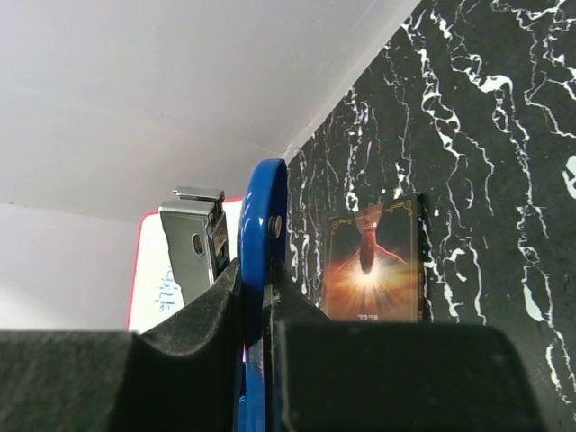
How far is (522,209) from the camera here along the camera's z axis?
29.6 centimetres

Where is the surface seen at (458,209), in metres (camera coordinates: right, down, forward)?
(0.152, -0.006, 0.352)

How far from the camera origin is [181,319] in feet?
0.277

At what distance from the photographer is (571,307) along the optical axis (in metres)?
0.254

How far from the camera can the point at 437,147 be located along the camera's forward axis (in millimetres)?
390

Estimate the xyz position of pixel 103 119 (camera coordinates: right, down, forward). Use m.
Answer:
(-0.321, -0.168, 0.665)

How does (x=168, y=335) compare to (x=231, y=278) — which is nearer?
(x=168, y=335)

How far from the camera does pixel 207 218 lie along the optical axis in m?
0.126

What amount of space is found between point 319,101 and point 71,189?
22.96 inches

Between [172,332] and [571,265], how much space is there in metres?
0.276

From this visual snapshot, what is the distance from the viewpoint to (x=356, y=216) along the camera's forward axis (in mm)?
472

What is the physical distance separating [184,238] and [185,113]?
577 millimetres

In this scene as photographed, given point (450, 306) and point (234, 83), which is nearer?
point (450, 306)

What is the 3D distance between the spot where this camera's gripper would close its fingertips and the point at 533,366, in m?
0.231

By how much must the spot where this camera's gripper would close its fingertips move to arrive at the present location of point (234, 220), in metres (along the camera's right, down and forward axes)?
(-0.082, -0.010, 0.537)

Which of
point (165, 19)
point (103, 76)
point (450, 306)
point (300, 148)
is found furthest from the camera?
point (300, 148)

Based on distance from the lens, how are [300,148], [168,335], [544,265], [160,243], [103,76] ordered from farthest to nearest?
[160,243], [300,148], [103,76], [544,265], [168,335]

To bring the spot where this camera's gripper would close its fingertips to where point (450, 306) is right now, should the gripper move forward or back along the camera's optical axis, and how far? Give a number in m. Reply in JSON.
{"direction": "forward", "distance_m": 0.190}

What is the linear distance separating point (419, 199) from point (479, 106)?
9.9cm

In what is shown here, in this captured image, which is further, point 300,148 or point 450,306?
point 300,148

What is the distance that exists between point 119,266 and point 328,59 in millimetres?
684

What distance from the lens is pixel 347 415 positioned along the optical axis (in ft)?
0.097

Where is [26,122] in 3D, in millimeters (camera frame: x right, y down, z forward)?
(-457, -163, 664)

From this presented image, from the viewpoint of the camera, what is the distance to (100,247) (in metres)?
0.926

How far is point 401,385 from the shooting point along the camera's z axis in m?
0.031

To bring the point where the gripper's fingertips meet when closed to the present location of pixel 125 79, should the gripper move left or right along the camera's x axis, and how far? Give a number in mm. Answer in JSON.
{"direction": "left", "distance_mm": 237}

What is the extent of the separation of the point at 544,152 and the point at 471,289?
11.8 cm
